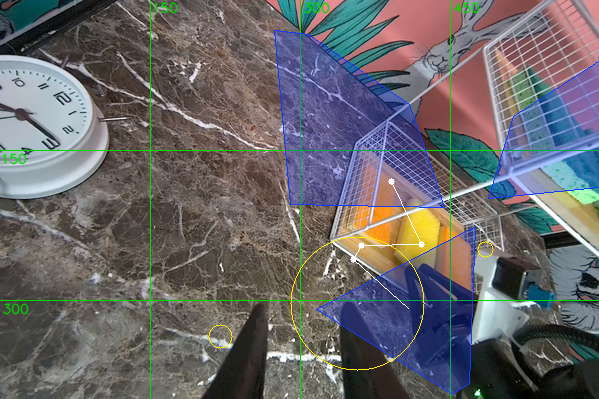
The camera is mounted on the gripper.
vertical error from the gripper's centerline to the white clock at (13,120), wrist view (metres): 0.02 up
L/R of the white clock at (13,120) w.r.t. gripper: left
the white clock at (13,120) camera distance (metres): 0.22
